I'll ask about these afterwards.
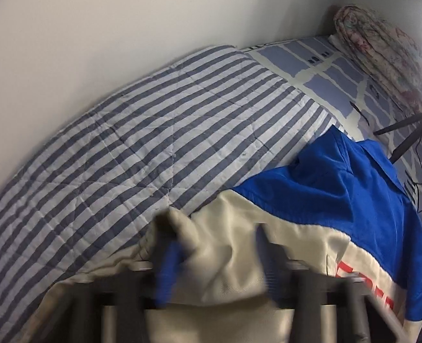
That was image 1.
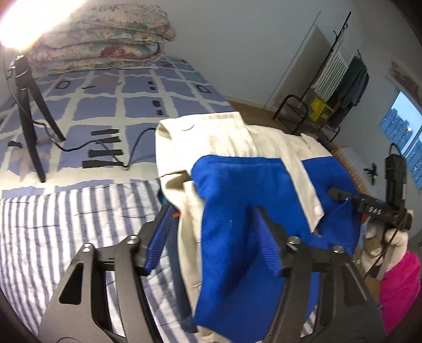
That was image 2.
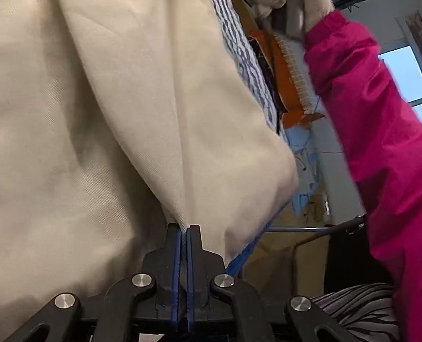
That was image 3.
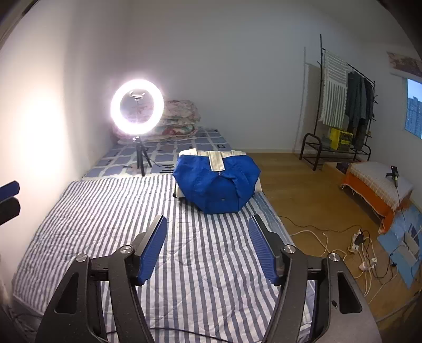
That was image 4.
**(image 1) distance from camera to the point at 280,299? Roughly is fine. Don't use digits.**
Six centimetres.

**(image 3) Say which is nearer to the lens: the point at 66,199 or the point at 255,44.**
The point at 66,199.

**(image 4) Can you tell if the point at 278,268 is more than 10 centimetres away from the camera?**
No.

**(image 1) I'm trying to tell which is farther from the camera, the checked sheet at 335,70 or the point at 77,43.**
The checked sheet at 335,70.

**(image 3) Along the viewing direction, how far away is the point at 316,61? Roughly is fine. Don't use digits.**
Twenty-four centimetres.

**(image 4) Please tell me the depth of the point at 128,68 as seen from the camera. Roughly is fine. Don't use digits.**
One hundred forty centimetres.

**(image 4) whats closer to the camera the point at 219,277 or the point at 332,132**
The point at 219,277.

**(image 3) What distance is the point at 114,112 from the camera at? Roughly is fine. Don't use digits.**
Fifteen centimetres.

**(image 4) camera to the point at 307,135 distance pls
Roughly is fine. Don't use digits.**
One hundred seventy-four centimetres.

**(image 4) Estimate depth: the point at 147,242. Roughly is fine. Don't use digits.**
Eight centimetres.

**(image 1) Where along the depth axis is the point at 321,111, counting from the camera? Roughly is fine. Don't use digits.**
Thirty-two centimetres.

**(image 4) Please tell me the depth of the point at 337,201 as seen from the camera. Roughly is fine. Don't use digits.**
One hundred fifteen centimetres.

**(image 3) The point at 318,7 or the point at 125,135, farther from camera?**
The point at 318,7.

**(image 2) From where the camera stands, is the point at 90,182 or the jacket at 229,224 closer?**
The jacket at 229,224.

